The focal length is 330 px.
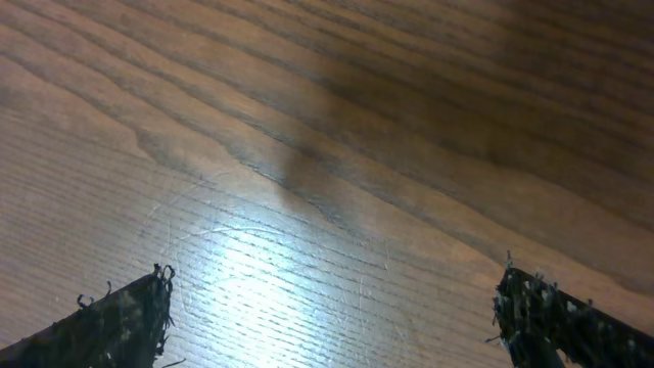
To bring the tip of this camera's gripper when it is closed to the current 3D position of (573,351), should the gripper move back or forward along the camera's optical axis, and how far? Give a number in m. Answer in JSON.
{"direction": "back", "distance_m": 0.028}

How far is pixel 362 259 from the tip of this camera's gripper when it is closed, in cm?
6.0

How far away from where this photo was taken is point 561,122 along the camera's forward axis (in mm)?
135

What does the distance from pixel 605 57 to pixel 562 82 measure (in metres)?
0.02

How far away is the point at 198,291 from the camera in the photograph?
16.3 centimetres

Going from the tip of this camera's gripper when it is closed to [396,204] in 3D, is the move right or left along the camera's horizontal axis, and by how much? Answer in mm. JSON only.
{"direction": "right", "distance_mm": 32}

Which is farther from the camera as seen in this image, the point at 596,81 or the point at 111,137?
the point at 111,137

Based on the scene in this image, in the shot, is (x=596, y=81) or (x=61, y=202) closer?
(x=596, y=81)

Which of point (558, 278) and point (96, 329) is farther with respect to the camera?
point (558, 278)

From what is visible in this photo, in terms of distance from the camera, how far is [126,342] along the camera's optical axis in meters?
0.08

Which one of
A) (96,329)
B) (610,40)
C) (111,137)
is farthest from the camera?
(111,137)

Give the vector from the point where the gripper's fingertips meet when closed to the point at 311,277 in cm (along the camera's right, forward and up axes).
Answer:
(-0.6, 6.1, -1.0)

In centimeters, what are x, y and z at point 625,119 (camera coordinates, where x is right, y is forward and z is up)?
(12.1, 13.2, 2.5)

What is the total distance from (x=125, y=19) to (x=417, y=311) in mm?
188

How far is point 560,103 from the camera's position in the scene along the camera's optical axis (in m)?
0.13

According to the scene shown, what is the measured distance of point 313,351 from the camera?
0.528 ft

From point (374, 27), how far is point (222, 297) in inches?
5.62

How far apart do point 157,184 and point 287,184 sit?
0.06 metres

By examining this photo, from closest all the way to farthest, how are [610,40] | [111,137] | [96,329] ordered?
1. [96,329]
2. [610,40]
3. [111,137]

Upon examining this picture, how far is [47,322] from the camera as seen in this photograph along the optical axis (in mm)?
175

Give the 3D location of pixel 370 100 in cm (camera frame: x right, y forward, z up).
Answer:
(2.0, 14.2, 3.5)

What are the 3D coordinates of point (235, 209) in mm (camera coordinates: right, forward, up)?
(-41, 155, -12)

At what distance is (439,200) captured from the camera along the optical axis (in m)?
0.14

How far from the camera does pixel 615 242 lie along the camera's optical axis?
13.9 cm

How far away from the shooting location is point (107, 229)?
0.16m

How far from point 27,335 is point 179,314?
0.295ft

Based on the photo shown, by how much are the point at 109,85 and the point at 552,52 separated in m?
0.19
